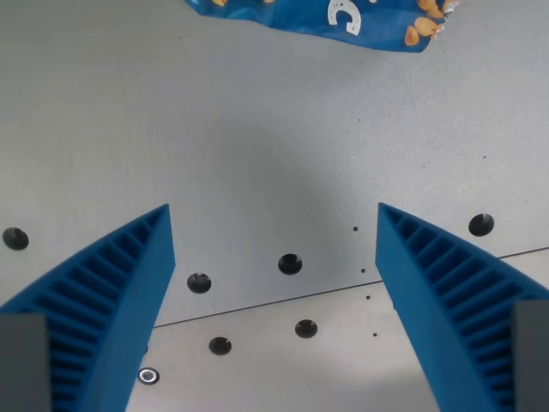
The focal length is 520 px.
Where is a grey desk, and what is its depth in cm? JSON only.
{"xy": [257, 137], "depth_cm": 34.4}
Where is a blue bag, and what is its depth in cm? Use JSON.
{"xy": [321, 19], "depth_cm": 29.7}
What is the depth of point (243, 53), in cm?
32.0
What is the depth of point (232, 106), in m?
0.334
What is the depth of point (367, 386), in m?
0.439
